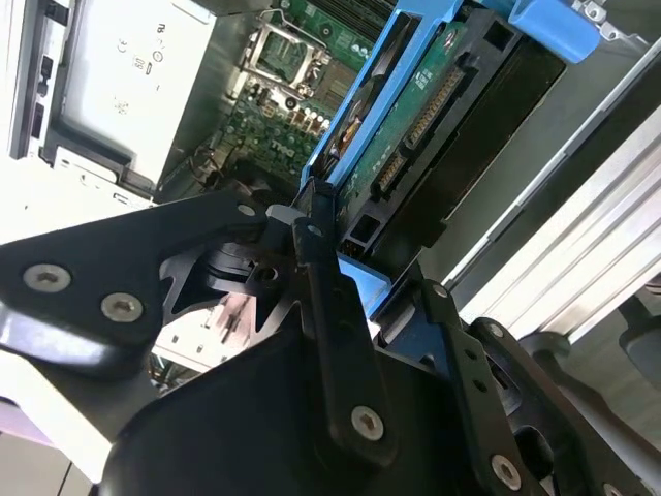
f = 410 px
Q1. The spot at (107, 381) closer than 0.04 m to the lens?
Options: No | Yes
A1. No

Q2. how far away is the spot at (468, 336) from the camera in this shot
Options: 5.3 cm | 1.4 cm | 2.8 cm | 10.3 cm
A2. 10.3 cm

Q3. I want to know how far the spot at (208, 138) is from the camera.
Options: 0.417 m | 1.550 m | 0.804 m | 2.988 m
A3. 0.417 m

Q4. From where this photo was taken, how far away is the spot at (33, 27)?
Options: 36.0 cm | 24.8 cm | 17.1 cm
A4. 24.8 cm

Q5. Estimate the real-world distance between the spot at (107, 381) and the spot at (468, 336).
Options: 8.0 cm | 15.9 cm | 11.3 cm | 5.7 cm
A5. 8.0 cm

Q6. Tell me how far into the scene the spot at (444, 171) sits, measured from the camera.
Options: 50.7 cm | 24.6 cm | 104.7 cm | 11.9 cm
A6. 11.9 cm

